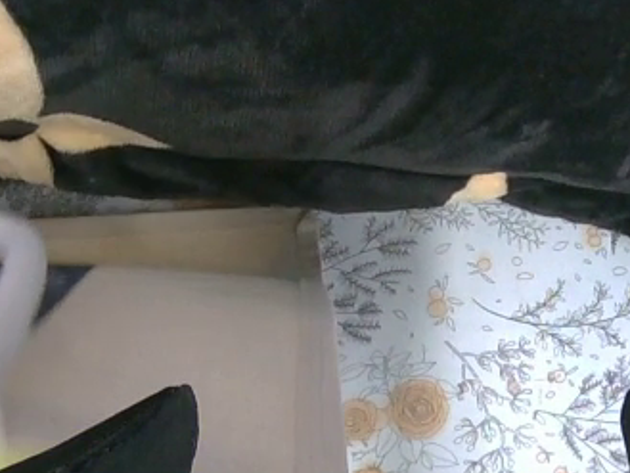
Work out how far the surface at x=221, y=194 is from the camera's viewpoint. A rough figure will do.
40 centimetres.
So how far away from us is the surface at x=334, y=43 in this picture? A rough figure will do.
30 centimetres.
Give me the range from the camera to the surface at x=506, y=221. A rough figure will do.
48 centimetres.
